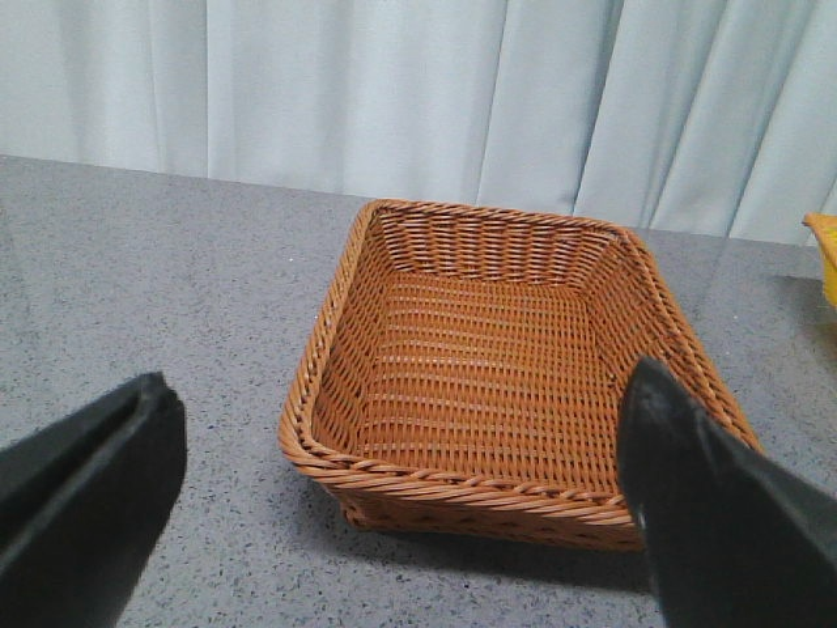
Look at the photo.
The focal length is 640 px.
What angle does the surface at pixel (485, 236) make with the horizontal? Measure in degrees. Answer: 76 deg
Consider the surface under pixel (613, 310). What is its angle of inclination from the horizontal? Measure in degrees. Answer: 64 deg
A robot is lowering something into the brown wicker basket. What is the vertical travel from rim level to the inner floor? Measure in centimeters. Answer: 5.6 cm
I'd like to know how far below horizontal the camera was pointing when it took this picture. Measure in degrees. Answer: 31 deg
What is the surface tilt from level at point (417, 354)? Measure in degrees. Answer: 2 deg
